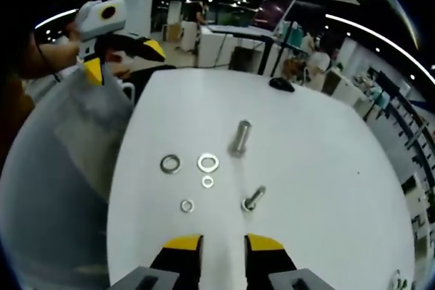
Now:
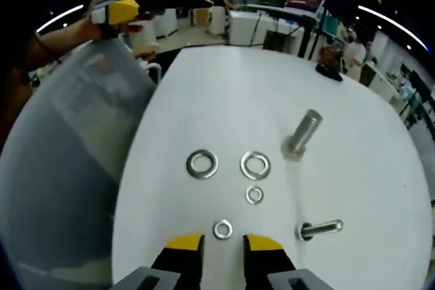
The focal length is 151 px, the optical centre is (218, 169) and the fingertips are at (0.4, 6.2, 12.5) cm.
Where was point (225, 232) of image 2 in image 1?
[188, 207]
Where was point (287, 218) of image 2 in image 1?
[233, 197]
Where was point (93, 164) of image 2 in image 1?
[79, 175]
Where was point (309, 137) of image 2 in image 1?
[245, 141]
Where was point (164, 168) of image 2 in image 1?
[144, 168]
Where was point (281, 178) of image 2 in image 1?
[228, 170]
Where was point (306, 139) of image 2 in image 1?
[243, 142]
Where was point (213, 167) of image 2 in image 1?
[178, 165]
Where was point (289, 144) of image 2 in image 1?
[233, 146]
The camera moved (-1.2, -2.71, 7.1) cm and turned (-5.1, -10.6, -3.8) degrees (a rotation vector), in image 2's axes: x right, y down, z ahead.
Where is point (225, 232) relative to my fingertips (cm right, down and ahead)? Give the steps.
In image 1: (188, 207)
Lens distortion: small
Corrected for the turn = (188, 207) rotated by (5.1, 10.6, 3.8) degrees = (215, 191)
Disparity in y = 191 - 232 = -41 px
Pixels from centre = 191 - 169 = 22 px
Depth = (focal length × move down - pixels from centre × move ahead) / disparity = (151 × (-2.71) - 22 × 7.1) / (-41) = (-409.21 - 156.2) / (-41) = -565.41 / (-41) = 13.8 cm
Right of the camera ≈ 0.7 cm
Down from the camera ≈ 6.1 cm
From the fingertips = (right, down, depth) - fingertips = (0.7, 6.1, 13.8) - (0.4, 6.2, 12.5) = (0.3, -0.1, 1.3) cm
Between the fingers? maybe
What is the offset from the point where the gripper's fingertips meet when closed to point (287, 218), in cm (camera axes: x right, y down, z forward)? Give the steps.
In image 1: (233, 197)
Lens distortion: too large to triangulate
Estimated depth ≈ 14.0 cm
Right of the camera ≈ 7.3 cm
Down from the camera ≈ 5.1 cm
From the fingertips = (right, down, depth) - fingertips = (7.3, 5.1, 14.0) - (0.4, 6.2, 12.5) = (6.9, -1.1, 1.5) cm
Between the fingers? no
